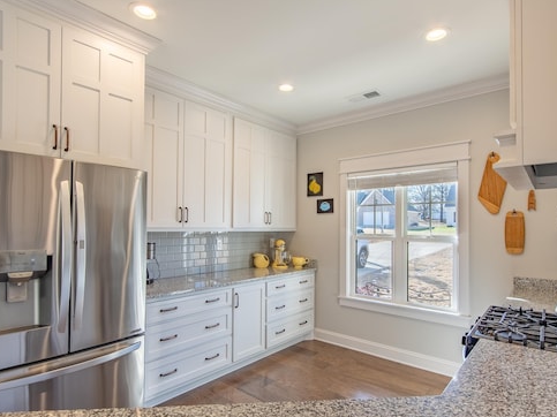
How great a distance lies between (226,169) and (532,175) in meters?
2.61

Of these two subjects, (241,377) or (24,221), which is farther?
(241,377)

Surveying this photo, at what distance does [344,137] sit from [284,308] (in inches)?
80.7

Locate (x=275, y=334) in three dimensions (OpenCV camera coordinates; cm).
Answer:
(-3, 134, 351)

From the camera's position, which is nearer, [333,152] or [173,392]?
[173,392]

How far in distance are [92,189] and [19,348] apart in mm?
862

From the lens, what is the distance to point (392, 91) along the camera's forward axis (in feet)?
10.4

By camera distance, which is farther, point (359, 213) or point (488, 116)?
point (359, 213)

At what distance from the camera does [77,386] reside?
1.82 meters

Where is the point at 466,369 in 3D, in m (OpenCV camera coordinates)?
(0.63, 0.54, 1.09)

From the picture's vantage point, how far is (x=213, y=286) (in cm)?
290

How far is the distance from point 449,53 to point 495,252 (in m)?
1.69

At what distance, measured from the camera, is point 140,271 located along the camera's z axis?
215 centimetres

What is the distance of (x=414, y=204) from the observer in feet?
11.2

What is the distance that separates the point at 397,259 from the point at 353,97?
1720 mm

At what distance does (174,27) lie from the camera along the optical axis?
2.23 meters

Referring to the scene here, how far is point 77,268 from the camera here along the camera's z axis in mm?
1835

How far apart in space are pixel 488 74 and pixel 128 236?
3050 mm

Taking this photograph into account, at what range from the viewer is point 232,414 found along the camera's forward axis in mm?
766

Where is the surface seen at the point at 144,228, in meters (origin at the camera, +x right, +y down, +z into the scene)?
(-0.86, 0.13, 2.19)

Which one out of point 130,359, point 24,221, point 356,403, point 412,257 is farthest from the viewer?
point 412,257

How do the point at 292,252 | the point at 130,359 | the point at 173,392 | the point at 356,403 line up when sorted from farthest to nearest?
the point at 292,252 > the point at 173,392 > the point at 130,359 > the point at 356,403

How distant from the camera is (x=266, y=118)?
3.88 m
